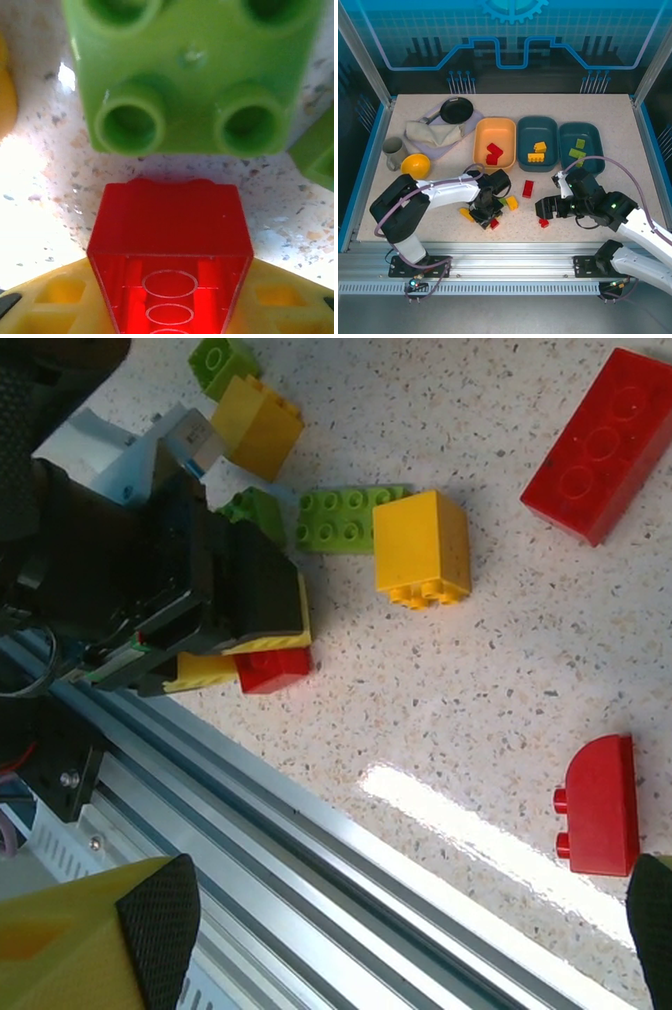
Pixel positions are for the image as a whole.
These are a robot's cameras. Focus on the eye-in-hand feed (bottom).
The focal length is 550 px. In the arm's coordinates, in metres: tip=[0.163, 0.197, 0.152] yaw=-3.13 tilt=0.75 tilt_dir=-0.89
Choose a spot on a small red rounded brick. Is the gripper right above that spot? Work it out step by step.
Small red rounded brick: at (600, 807)
Going straight down, the gripper lands at: (575, 807)
Error right in the image ≈ 0.009 m
Error up in the image ≈ 0.001 m
Image right, in the arm's axes = (cos(yaw), sin(yaw)) = (cos(-3.13), sin(-3.13)) = (-1.000, -0.012)
Image up, in the arm's axes = (-sin(yaw), cos(yaw)) = (0.012, -1.000)
Move = error right × image right + error up × image up = 0.009 × (-1.000, -0.012) + 0.001 × (0.012, -1.000) = (-0.009, -0.001) m
Goal = tip + move = (0.163, 0.197) + (-0.009, -0.001) = (0.154, 0.196) m
Length of the move = √((-0.009)² + (-0.001)²) = 0.009 m
Lined up (within 0.02 m)? 0.009 < 0.02, so yes
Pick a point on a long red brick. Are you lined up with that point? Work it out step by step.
Long red brick: at (608, 443)
Going straight down, the gripper lands at: (575, 807)
Error right in the image ≈ 0.016 m
Error up in the image ≈ 0.133 m
Image right, in the arm's axes = (cos(yaw), sin(yaw)) = (cos(-3.13), sin(-3.13)) = (-1.000, -0.012)
Image up, in the arm's axes = (-sin(yaw), cos(yaw)) = (0.012, -1.000)
Move = error right × image right + error up × image up = 0.016 × (-1.000, -0.012) + 0.133 × (0.012, -1.000) = (-0.014, -0.133) m
Goal = tip + move = (0.163, 0.197) + (-0.014, -0.133) = (0.149, 0.064) m
Length of the move = √((-0.014)² + (-0.133)²) = 0.134 m
Lined up (within 0.02 m)? 0.134 ≥ 0.02, so no
